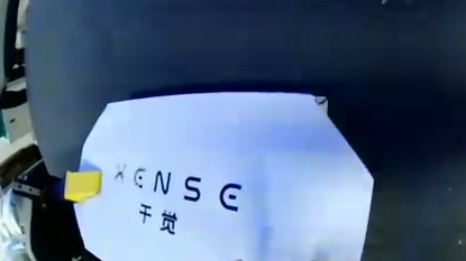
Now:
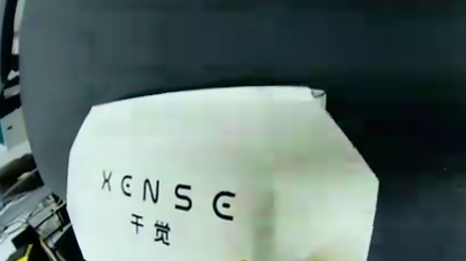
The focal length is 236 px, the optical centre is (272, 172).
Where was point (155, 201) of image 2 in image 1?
[165, 192]
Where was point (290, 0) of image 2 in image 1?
[294, 6]
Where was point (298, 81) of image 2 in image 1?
[301, 86]
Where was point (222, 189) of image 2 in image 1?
[230, 182]
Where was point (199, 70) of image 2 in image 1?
[206, 70]
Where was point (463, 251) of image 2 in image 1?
[456, 248]
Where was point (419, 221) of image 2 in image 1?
[413, 217]
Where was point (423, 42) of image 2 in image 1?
[421, 48]
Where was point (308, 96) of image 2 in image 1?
[311, 102]
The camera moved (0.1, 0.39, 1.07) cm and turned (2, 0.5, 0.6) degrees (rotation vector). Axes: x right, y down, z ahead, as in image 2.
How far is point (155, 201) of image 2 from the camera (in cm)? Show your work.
In image 1: (165, 192)
Lens distortion: too large to triangulate
Depth ~ 14.6 cm
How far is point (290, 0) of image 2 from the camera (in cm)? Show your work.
In image 1: (294, 6)
Lens distortion: too large to triangulate
Depth ~ 12.1 cm
